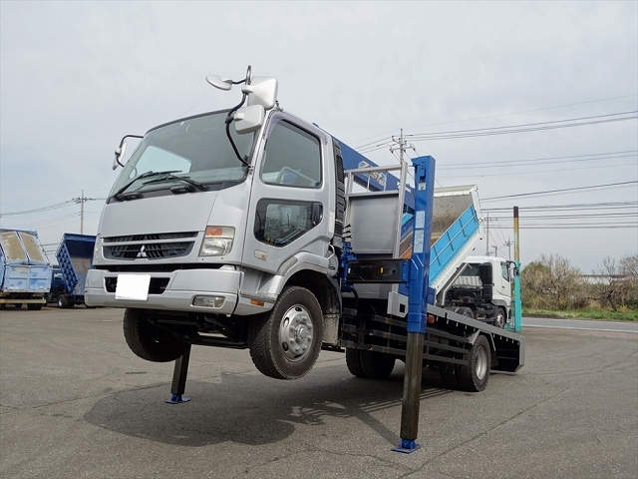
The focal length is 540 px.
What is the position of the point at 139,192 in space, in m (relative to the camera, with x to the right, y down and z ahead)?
(-1.58, -0.41, 4.75)

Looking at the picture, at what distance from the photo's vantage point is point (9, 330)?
15594 millimetres

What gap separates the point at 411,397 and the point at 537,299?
1403 inches

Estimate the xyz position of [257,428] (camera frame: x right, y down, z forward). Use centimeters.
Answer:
(-63, 194, 557)

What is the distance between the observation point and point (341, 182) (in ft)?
17.9

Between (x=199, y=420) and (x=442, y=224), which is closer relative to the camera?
(x=199, y=420)

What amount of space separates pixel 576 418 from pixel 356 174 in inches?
150

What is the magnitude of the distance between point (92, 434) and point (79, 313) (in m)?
19.8

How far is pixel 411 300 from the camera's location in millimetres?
5406

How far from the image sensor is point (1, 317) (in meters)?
20.6

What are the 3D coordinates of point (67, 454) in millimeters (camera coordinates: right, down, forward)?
(-2202, 1879, 4746)

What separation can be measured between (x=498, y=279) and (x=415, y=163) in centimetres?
1307

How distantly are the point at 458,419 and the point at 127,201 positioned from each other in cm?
432

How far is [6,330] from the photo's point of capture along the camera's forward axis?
51.2 feet

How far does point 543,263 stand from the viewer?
4056cm

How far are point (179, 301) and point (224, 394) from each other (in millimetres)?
3608

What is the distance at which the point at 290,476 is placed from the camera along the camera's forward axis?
13.8 feet

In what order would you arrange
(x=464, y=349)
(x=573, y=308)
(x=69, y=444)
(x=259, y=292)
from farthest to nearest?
(x=573, y=308)
(x=464, y=349)
(x=69, y=444)
(x=259, y=292)

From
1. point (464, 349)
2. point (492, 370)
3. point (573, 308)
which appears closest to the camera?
point (464, 349)

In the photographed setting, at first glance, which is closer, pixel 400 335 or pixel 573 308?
pixel 400 335

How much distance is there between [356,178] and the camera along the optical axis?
6164 mm

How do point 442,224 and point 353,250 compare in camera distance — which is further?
point 442,224

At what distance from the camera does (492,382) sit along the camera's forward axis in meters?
9.01
